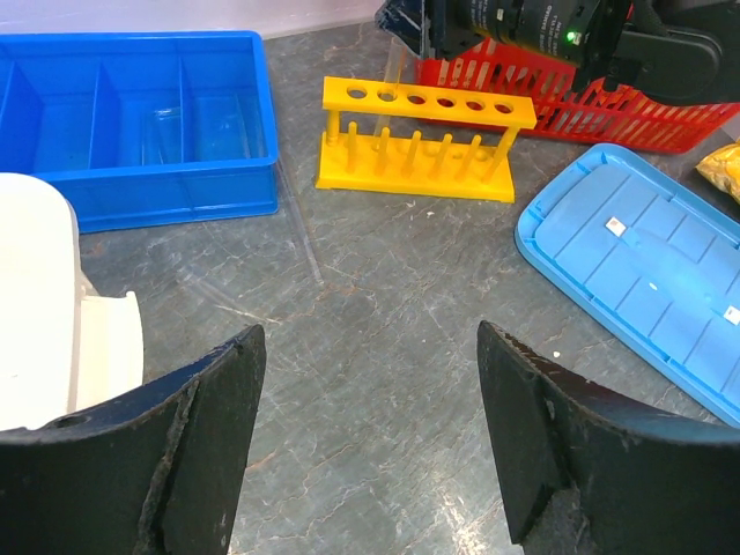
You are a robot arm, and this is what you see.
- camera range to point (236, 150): 522 mm.
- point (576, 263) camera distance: 503 mm.
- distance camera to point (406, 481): 382 mm.
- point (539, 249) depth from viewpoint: 508 mm.
